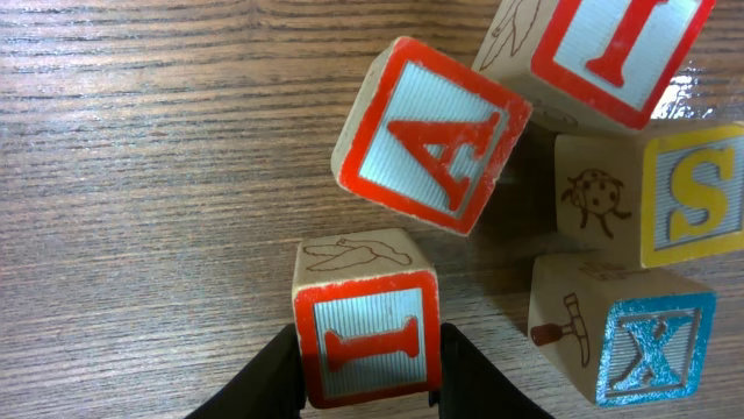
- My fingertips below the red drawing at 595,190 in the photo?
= yes
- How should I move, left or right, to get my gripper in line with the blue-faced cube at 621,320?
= right
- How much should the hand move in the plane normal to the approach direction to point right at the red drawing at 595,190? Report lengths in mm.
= right by 56, up by 36
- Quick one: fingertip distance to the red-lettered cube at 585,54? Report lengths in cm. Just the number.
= 7.9
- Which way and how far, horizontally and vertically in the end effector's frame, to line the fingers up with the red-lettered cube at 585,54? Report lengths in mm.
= right by 41, up by 68
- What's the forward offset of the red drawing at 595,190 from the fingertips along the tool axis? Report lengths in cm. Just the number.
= 1.5
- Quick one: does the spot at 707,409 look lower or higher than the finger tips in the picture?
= lower
